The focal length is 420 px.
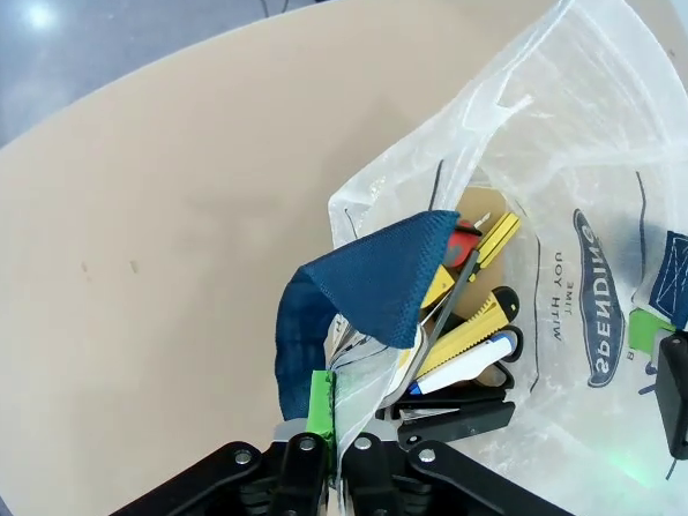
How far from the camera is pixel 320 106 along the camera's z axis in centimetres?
38.9

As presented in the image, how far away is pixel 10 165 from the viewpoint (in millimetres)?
354

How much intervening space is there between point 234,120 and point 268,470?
353 mm

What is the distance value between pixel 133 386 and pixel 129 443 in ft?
0.230

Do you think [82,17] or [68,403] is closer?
[68,403]

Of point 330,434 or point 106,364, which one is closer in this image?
point 330,434

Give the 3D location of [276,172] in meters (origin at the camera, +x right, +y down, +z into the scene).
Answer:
(-0.064, -0.082, 0.388)

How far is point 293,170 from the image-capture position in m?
0.389

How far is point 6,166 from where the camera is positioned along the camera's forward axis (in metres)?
0.353

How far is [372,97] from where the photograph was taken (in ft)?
1.289

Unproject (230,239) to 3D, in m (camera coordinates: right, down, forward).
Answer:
(-0.108, -0.018, 0.386)

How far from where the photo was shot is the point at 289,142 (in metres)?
0.388

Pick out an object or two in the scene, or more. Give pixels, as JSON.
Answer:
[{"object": "navy strap handle", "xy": [373, 277]}]

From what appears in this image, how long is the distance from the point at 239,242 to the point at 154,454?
0.815 feet

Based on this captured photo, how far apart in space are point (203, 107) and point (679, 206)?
39.6 centimetres

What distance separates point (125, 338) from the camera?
0.377 m

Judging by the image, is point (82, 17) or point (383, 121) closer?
point (383, 121)

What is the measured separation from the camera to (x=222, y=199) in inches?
15.10
